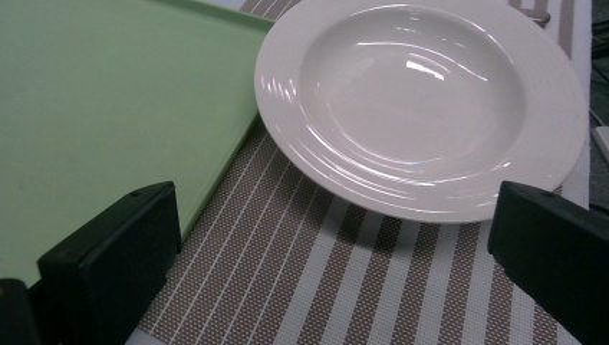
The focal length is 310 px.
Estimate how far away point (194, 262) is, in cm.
18.4
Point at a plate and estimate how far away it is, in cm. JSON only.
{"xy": [422, 107], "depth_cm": 22.9}
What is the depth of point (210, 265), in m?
0.184
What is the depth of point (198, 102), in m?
0.241
